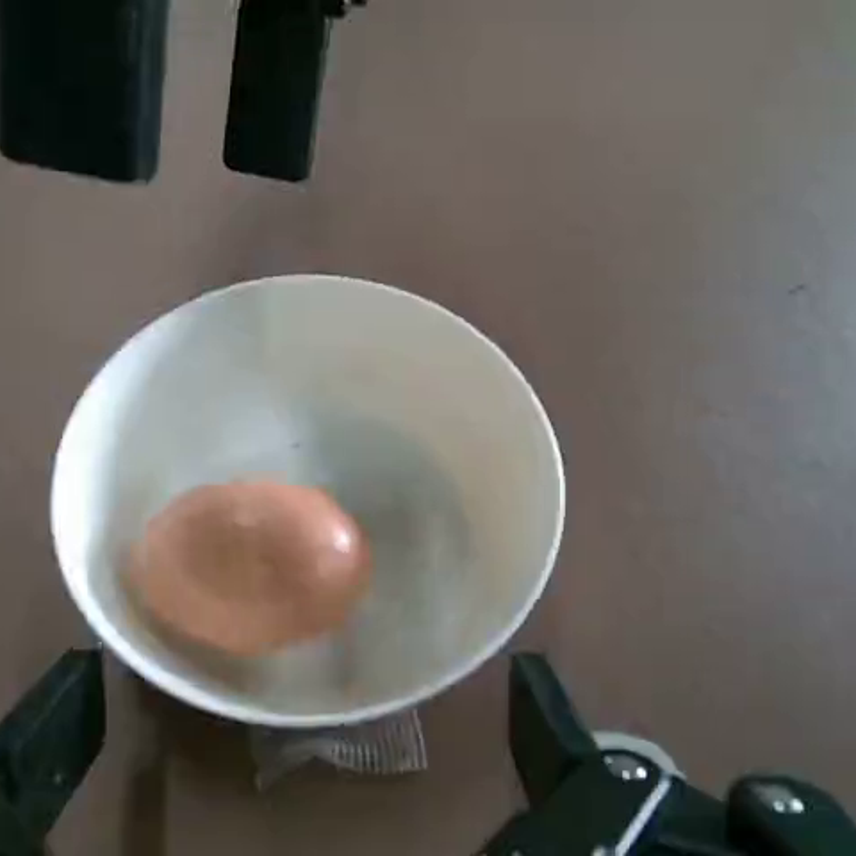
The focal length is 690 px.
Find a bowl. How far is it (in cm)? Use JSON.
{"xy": [309, 355], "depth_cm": 18.7}
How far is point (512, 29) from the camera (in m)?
0.338
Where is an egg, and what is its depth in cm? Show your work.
Position in the image: (248, 560)
Opposite edges: (125, 568), (371, 568)
Apparent size = 371 − 125 = 246 px
Actual size ≈ 6.0 cm
Distance from the camera = focal length × actual size / apparent size = 690 × 6.0 / 246 = 16.8 cm
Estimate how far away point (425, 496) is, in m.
0.194
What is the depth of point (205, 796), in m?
0.164
